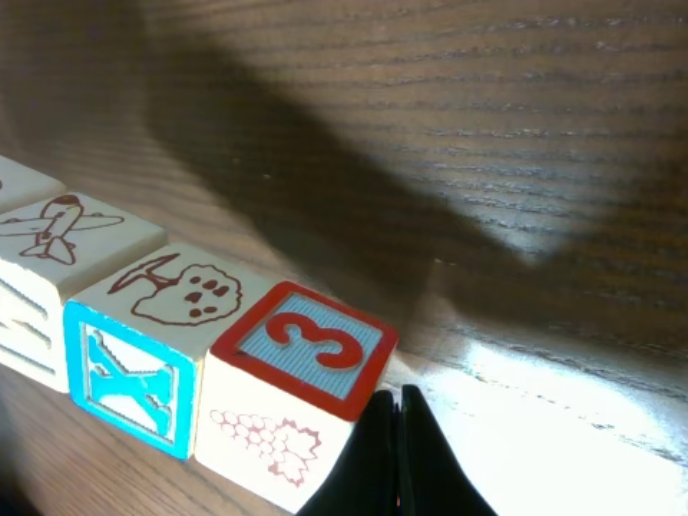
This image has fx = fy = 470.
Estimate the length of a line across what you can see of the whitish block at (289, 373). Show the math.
True size ≈ 4.4 cm
Edges: (235, 481), (328, 300)
Size in the image = sqrt((328 - 235)^2 + (481 - 300)^2) = 203 px
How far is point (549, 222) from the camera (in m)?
0.10
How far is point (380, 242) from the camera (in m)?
0.12
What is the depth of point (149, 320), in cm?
9.5
